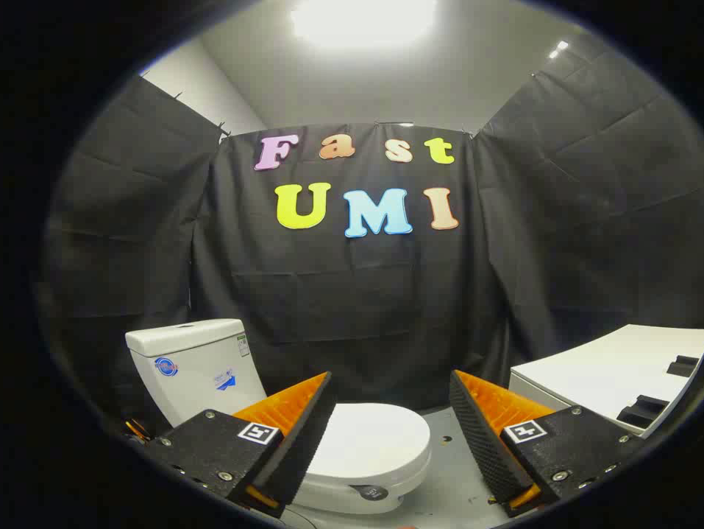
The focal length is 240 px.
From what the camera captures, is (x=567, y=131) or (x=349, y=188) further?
(x=349, y=188)

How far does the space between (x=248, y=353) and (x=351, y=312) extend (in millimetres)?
644

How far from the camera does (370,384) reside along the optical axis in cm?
108.0

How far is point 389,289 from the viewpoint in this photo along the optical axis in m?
1.212

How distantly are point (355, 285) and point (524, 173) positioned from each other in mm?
1118

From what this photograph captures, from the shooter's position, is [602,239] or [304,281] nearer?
[602,239]

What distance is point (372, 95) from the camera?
233.0 centimetres

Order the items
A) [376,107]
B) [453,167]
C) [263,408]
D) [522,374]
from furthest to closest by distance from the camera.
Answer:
[376,107], [453,167], [522,374], [263,408]

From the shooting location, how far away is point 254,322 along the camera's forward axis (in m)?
1.141

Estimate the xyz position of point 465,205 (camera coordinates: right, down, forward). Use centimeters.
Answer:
(68.6, -43.5, 133.9)

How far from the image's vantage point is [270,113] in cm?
284.2

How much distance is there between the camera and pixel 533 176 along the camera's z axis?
854 mm

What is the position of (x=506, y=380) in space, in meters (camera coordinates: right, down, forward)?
(0.672, 0.610, 0.805)

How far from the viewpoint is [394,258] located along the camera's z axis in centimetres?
125.7

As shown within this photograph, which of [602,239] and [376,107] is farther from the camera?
[376,107]

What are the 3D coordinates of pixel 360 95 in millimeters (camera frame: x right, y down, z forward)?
(-39, -2480, 2364)

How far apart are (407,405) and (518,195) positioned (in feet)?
4.610

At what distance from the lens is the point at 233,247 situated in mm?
1214

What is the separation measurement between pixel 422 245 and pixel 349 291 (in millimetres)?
491

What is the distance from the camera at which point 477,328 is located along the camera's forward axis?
1113mm

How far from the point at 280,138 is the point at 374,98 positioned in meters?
1.801

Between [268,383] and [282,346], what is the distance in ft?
0.840

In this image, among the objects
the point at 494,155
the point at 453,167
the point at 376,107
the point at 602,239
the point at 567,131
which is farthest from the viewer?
the point at 376,107
